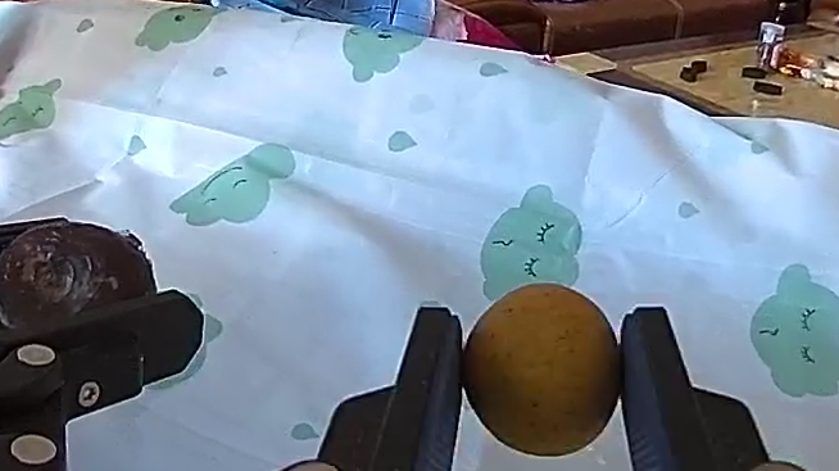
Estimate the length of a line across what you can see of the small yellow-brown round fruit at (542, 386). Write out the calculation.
Real size ~ 2.7 cm
Edge pixels: (542, 282), (542, 456)
Size in pixels = 456 - 282 = 174 px
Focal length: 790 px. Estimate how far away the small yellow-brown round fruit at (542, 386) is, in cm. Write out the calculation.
Depth = focal length * real size / size in pixels = 790 * 2.7 / 174 = 12.3 cm
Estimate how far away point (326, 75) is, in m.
0.404
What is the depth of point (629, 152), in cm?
36.2
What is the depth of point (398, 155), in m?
0.378
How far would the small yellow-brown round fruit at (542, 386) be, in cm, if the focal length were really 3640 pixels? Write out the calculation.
Depth = focal length * real size / size in pixels = 3640 * 2.7 / 174 = 56.5 cm
